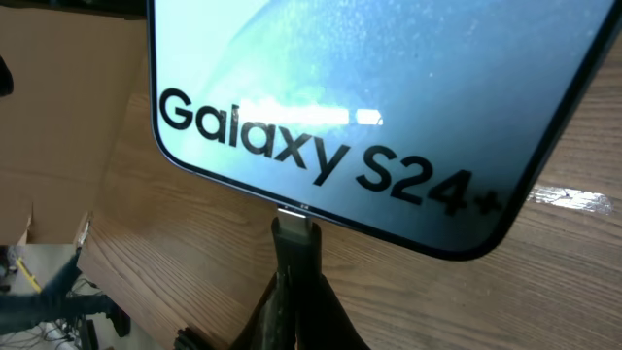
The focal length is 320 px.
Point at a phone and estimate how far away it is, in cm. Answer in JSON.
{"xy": [374, 112], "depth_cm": 5.0}
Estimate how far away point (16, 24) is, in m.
0.55
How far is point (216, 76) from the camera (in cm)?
5.9
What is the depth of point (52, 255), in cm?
248.0
